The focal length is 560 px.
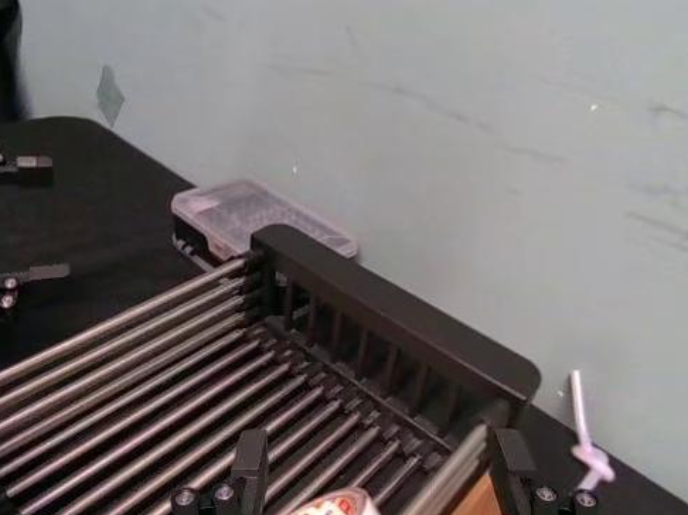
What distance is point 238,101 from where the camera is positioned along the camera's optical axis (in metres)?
0.55

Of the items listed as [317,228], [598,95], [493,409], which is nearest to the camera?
[493,409]

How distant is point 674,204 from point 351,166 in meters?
0.25

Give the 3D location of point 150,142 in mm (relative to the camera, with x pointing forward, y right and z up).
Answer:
(701, -239, 142)

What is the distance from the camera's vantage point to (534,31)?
0.33 meters

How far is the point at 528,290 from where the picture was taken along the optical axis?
1.256ft

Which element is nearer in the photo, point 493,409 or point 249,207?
point 493,409

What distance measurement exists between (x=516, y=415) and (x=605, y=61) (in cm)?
19.9

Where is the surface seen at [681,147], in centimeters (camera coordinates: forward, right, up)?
(28.9, 17.8, 5.8)

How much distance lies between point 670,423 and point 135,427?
335mm

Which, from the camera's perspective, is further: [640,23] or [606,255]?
[606,255]

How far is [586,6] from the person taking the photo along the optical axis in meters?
0.30

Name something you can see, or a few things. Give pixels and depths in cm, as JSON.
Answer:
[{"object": "thin white strip", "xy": [583, 450], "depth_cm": 35.5}]

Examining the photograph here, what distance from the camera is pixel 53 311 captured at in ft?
1.43

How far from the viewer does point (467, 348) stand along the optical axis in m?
0.31

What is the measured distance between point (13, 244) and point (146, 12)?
0.941ft

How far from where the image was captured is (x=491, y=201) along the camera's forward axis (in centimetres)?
38.3

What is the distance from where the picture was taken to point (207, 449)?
327 mm
